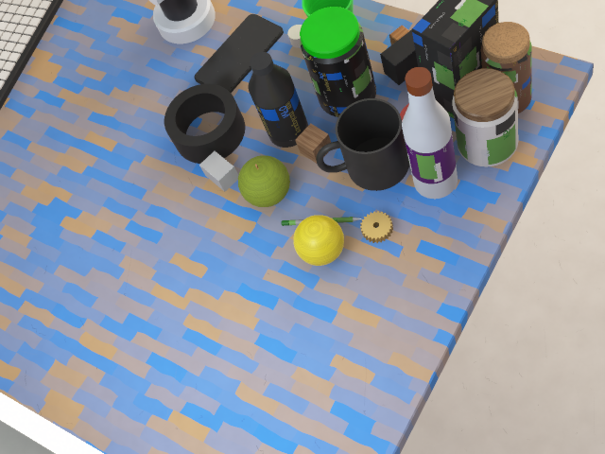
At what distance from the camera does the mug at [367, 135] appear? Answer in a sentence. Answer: The mug at [367, 135] is at a depth of 1.30 meters.
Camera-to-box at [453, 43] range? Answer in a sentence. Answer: The scene depth at the box at [453, 43] is 1.16 meters.
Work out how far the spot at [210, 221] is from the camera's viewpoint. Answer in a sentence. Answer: Relative to the camera, the spot at [210, 221] sits at a depth of 1.30 meters.
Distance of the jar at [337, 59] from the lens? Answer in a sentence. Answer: From the look of it, the jar at [337, 59] is 1.22 meters from the camera.
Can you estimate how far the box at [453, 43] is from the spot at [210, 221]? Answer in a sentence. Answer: The distance from the spot at [210, 221] to the box at [453, 43] is 0.42 meters.
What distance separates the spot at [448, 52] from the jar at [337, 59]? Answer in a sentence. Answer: Going straight from the spot at [448, 52] to the jar at [337, 59] covers 0.15 meters.
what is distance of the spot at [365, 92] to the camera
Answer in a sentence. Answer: The distance from the camera to the spot at [365, 92] comes out to 1.30 meters.
